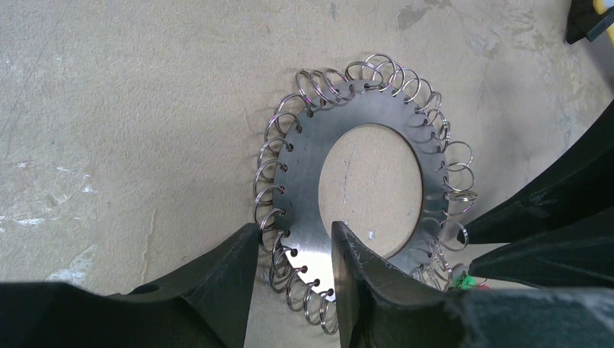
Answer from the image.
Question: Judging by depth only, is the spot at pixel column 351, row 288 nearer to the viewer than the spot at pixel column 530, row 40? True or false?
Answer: True.

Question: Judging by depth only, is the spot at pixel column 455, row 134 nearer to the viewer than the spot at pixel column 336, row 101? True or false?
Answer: False.

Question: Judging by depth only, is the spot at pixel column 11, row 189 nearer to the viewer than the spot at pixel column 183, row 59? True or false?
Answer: True.

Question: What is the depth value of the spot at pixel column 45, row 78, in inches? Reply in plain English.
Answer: Measured from the camera, the spot at pixel column 45, row 78 is 4.7 inches away.

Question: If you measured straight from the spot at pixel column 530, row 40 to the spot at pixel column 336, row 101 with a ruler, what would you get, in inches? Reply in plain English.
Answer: Between the spot at pixel column 530, row 40 and the spot at pixel column 336, row 101, the distance is 9.4 inches.

